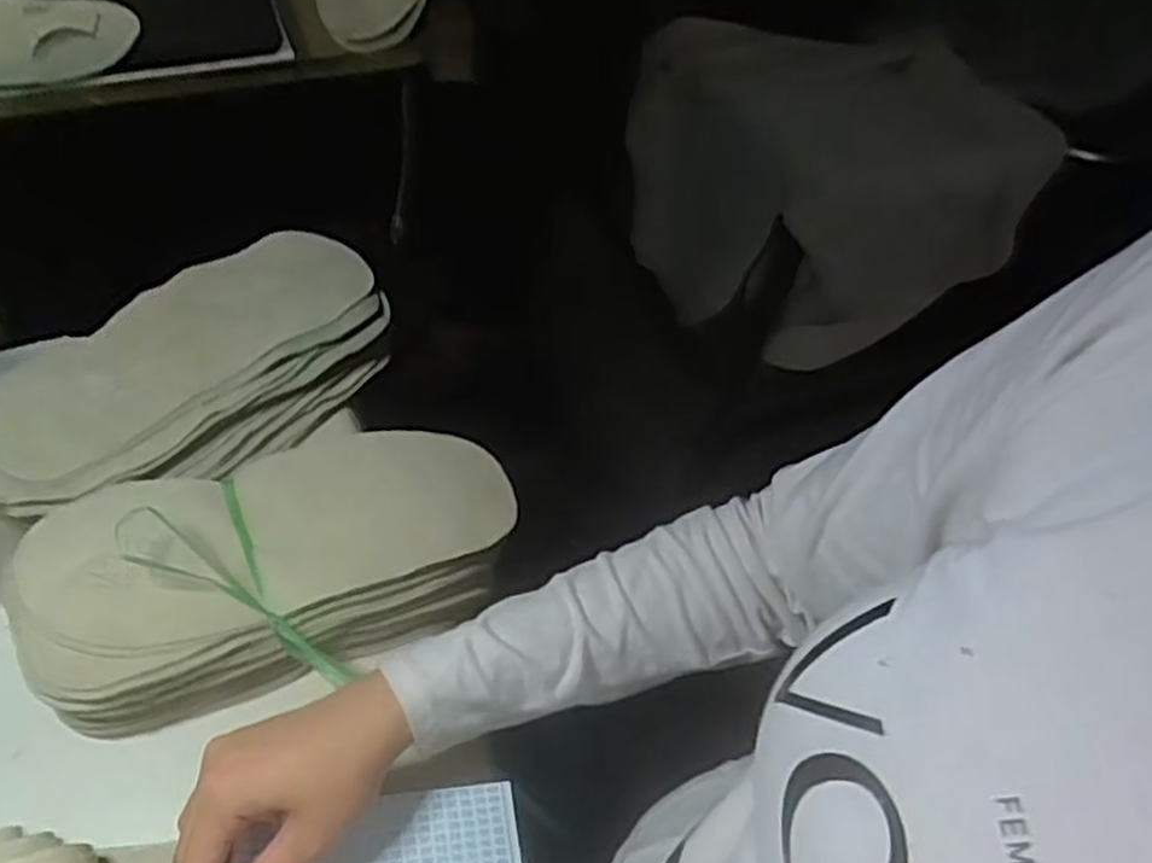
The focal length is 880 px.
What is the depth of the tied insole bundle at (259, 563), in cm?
51.3
